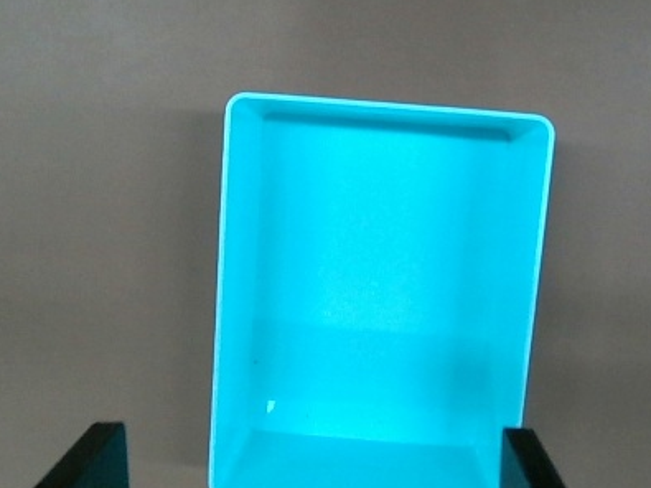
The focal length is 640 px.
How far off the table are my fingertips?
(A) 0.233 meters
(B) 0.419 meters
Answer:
B
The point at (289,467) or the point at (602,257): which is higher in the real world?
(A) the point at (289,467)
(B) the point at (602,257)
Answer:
A
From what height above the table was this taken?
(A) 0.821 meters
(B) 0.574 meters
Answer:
B
